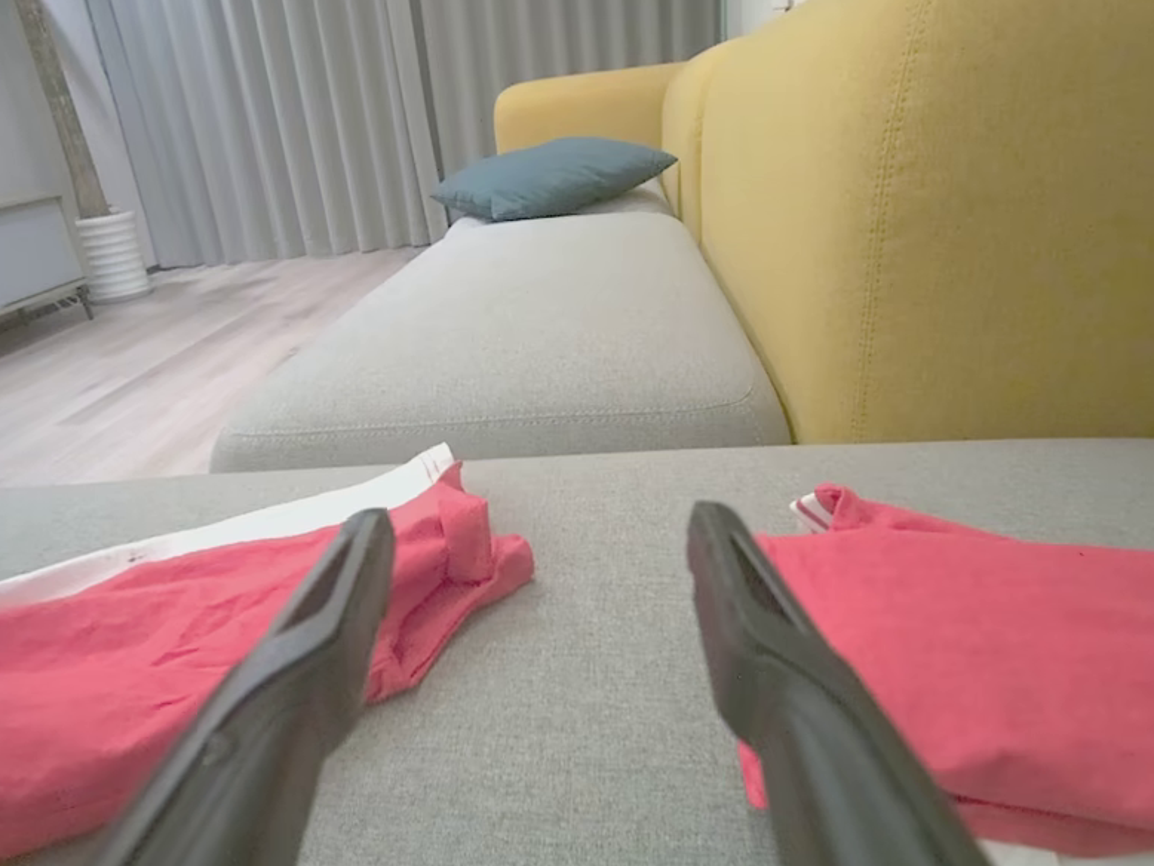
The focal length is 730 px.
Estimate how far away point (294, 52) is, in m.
3.511
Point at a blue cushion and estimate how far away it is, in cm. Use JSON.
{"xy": [525, 184], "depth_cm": 166.1}
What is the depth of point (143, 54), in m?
3.581
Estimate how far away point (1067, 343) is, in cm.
50.9
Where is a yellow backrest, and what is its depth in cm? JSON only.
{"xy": [1013, 128], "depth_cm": 45.9}
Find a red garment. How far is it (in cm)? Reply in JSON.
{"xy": [1145, 699], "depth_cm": 20.1}
